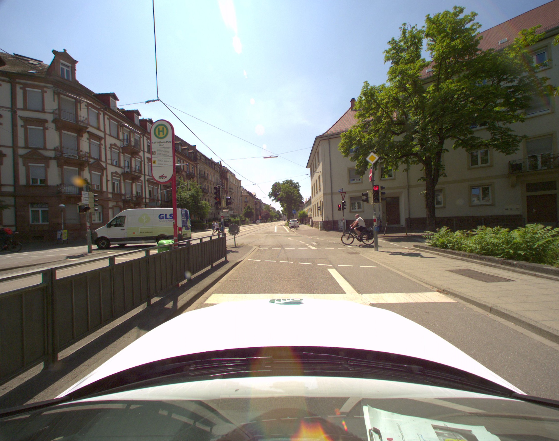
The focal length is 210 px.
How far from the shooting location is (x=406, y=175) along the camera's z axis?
19792mm

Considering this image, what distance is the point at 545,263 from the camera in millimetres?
5074

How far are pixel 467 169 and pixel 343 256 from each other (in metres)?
16.3

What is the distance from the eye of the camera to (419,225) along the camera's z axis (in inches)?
760

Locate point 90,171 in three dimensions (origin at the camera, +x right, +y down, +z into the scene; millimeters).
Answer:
(-21678, -5346, 23446)

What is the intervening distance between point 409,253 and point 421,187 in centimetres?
1385

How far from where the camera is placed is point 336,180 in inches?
897

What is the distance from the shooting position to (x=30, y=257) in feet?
36.0

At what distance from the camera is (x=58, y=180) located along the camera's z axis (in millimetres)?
20908

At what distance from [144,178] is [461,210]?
39.6 meters

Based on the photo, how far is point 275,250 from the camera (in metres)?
10.7

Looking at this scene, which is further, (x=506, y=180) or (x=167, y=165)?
(x=506, y=180)

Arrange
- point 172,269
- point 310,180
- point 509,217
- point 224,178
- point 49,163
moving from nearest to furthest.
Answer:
point 172,269, point 509,217, point 49,163, point 310,180, point 224,178

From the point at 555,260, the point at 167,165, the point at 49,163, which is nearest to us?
the point at 167,165

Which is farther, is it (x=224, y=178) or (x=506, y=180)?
(x=224, y=178)

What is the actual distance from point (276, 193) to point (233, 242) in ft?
156

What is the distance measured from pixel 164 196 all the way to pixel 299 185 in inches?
1473

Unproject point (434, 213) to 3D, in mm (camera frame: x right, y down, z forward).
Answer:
(13411, -493, 18583)

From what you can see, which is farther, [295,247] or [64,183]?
[64,183]

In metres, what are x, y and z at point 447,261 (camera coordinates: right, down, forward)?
(5.27, 1.34, 6.73)

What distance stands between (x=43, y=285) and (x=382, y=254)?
10.9 metres

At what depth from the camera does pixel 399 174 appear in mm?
20103

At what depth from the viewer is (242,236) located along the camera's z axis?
2100 centimetres
